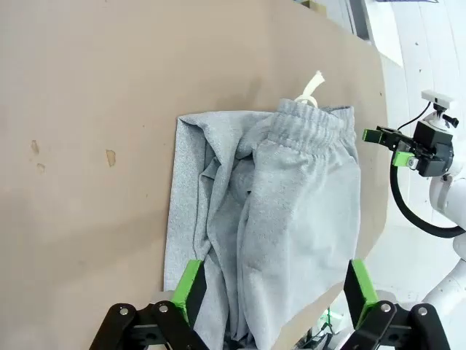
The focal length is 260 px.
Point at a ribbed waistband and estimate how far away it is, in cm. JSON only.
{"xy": [304, 127], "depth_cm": 21.5}
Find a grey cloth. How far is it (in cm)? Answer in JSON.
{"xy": [264, 200], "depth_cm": 22.1}
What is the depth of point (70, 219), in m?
0.16
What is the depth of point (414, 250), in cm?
154.3
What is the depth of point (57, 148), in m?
0.15
